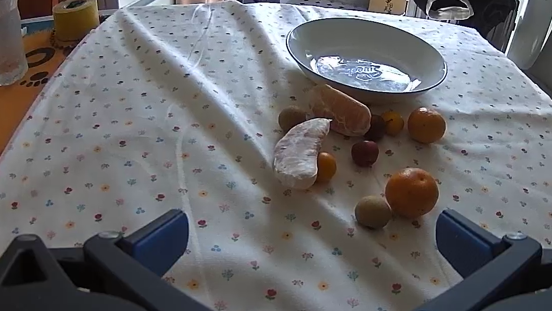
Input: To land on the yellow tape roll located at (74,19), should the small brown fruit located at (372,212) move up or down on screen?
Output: Up.
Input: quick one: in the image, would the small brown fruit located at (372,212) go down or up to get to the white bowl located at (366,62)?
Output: Up.
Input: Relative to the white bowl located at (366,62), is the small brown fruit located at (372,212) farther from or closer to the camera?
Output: Closer.
